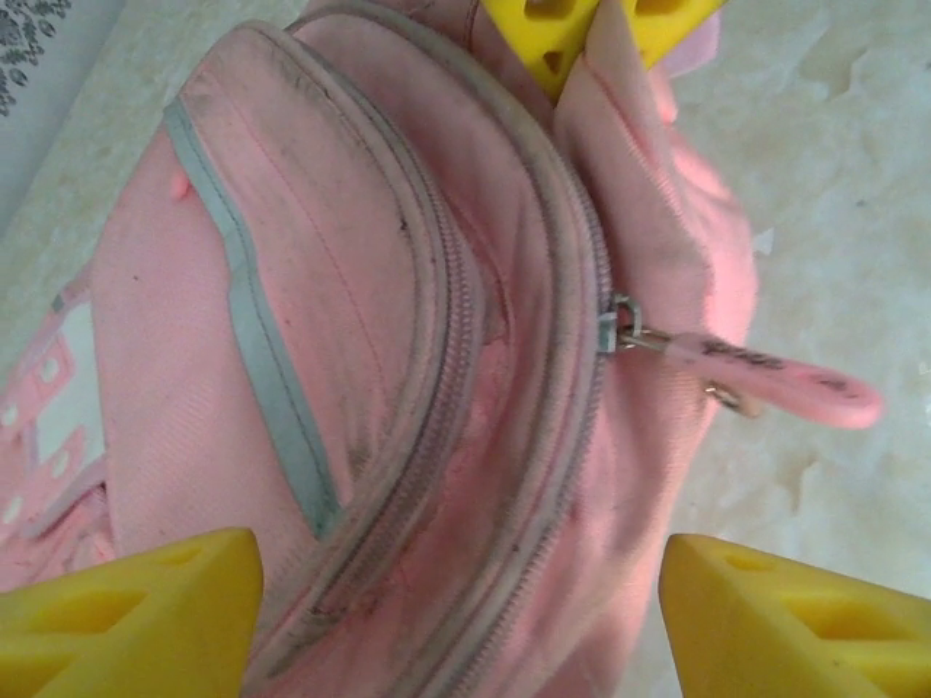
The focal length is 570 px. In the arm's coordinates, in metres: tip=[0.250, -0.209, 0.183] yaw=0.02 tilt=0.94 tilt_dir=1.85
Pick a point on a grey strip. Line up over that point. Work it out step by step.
Grey strip: pixel (240, 255)
Spot straight below the gripper: (479, 567)
Offset right in the picture ≈ -0.076 m
Offset up in the picture ≈ 0.090 m
Picture right, in the arm's axes = (cos(yaw), sin(yaw)) = (cos(0.02), sin(0.02)) = (1.000, 0.020)
Picture up, in the arm's axes = (-sin(yaw), cos(yaw)) = (-0.020, 1.000)
Move = offset right × picture right + offset up × picture up = -0.076 × (1.000, 0.020) + 0.090 × (-0.020, 1.000) = (-0.078, 0.088) m
Target = tip + move = (0.250, -0.209) + (-0.078, 0.088) = (0.172, -0.121) m
Distance to move = √((-0.078)² + 0.088²) = 0.118 m
Lined up before the move (within 0.02 m)? 0.118 ≥ 0.02, so no
